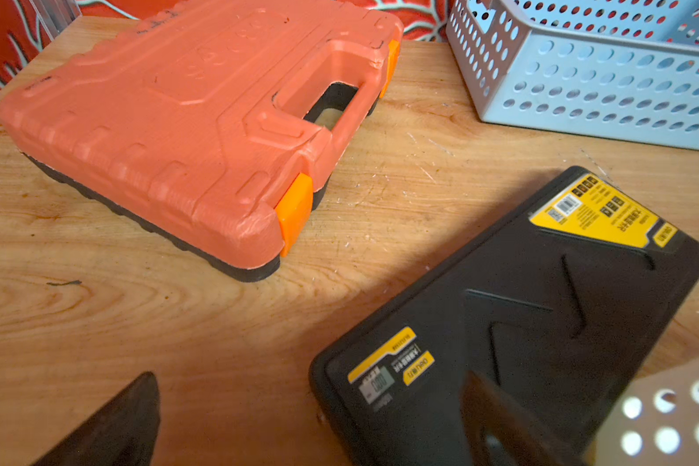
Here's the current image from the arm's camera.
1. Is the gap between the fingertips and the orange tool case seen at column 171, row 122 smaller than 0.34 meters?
yes
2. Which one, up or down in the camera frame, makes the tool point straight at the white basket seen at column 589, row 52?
up
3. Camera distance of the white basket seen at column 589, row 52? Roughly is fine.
0.22 meters
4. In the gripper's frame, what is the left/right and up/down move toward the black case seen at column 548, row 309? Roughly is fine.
0.12 meters right / 0.02 meters down
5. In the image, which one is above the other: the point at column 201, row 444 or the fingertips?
the fingertips
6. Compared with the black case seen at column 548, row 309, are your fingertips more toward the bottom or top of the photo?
bottom
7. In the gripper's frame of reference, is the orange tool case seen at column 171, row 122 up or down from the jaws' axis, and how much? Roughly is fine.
0.06 meters up
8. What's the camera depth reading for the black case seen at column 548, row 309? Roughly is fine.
0.15 meters
